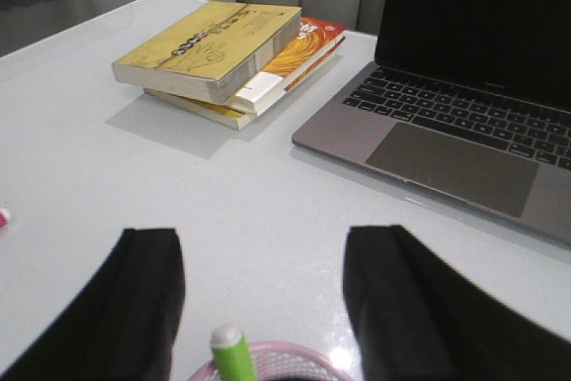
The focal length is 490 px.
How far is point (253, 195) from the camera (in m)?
0.462
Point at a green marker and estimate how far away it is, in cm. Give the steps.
Location: (231, 355)
Opposite edges: (213, 360), (248, 350)
Apparent size = √((248 - 213)² + (360 - 350)²) = 36 px
True size ≈ 1.5 cm
Depth = focal length · true size / apparent size = 490 · 1.5 / 36 = 20.4 cm
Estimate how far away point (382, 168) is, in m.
0.477
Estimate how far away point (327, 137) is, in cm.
52.3
